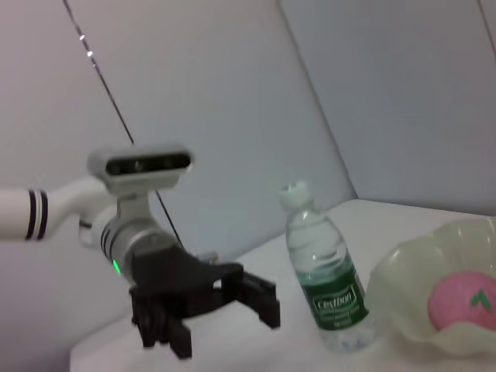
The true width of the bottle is two inches.
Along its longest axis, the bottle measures seven inches.
